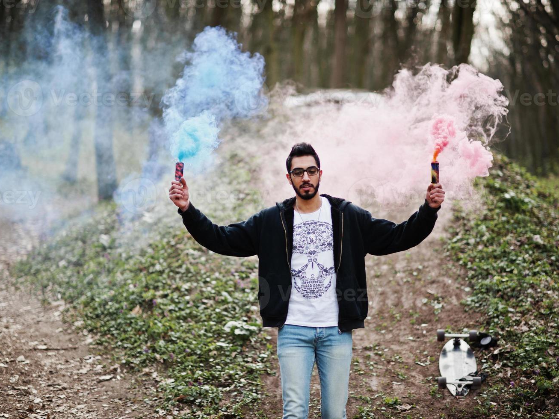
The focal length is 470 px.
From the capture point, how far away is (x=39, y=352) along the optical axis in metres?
6.31

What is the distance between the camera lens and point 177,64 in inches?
548

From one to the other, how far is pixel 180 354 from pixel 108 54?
9102 mm

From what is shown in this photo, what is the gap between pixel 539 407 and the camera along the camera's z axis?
4609mm

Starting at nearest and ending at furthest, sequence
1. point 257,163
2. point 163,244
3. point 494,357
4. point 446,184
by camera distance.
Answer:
point 446,184 → point 494,357 → point 163,244 → point 257,163

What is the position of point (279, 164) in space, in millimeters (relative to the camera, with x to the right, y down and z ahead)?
(0, -1066, 11242)

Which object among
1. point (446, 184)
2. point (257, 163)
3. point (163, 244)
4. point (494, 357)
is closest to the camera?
point (446, 184)

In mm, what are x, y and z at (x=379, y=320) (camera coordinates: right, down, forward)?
(1530, 1704, 7197)

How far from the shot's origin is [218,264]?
823cm

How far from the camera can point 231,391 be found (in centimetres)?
546

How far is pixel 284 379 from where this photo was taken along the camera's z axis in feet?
11.0

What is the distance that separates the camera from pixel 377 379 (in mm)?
5781

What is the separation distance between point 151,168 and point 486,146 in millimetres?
10302

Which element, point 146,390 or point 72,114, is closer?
point 146,390

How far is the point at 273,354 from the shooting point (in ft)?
20.8

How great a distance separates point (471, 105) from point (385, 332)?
3.46m

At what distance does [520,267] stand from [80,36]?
10.8m

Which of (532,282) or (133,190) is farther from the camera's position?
(133,190)

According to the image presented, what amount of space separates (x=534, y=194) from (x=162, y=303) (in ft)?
24.2

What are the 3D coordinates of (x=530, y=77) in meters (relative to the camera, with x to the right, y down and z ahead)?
(8.47, -4.47, 15.87)

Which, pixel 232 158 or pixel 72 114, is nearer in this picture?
pixel 232 158

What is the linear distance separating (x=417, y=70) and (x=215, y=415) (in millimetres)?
7087

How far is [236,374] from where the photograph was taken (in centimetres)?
574
